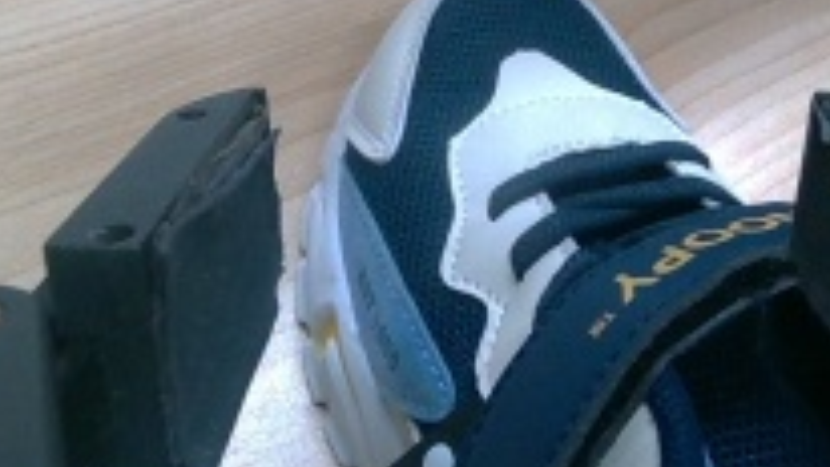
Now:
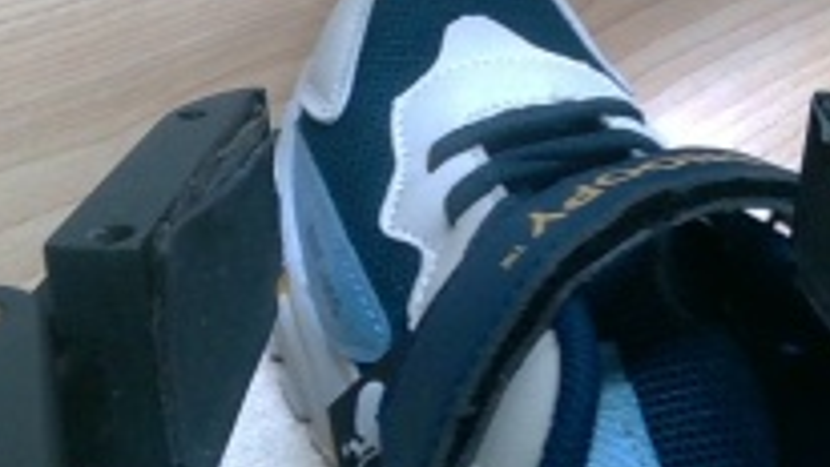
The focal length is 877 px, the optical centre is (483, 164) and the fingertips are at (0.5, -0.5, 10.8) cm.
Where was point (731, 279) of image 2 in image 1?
[813, 342]
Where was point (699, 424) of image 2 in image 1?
out of view
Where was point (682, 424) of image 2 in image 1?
out of view
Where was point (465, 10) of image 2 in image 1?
[519, 45]
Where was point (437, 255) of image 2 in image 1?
[502, 310]
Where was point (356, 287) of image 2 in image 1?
[417, 341]
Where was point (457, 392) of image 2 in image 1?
out of view
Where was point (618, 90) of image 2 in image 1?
[679, 132]
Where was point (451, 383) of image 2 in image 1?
[540, 461]
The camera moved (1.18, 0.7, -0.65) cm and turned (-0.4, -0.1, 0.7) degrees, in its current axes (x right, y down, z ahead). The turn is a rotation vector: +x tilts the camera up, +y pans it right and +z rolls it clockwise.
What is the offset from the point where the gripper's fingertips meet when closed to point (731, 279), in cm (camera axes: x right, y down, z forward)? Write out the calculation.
In image 1: (813, 342)
Lens distortion: small
With the camera's turn undone = (813, 342) rotated by (0.4, 0.1, -0.7) degrees = (816, 332)
Shift in x = 816 - 731 = 85 px
Pixels from centre = 816 - 483 = 333 px
Depth = (focal length × move right - pixels from centre × move ahead) / shift = (877 × 1.18 - 333 × (-0.65)) / 85 = (1034.86 - (-216.45)) / 85 = 1251.31 / 85 = 14.7 cm
Right of the camera = (x - centre x) × depth / focal length = (731 - 483) × 14.7 / 877 = 4.2 cm
Down from the camera = (y - centre y) × depth / focal length = (279 - 164) × 14.7 / 877 = 1.9 cm
From the fingertips = (right, down, depth) - fingertips = (4.2, 1.9, 14.7) - (0.5, -0.5, 10.8) = (3.7, 2.4, 3.9) cm
Between the fingers? no
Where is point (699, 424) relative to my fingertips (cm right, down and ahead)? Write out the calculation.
In image 1: out of view, so can't triangulate
Depth ≈ 13.9 cm
Right of the camera = (x - centre x) × depth / focal length = (699 - 483) × 13.9 / 877 = 3.4 cm
Down from the camera = (y - centre y) × depth / focal length = (424 - 164) × 13.9 / 877 = 4.1 cm
From the fingertips = (right, down, depth) - fingertips = (3.4, 4.1, 13.9) - (0.5, -0.5, 10.8) = (2.9, 4.6, 3.1) cm
Between the fingers? no
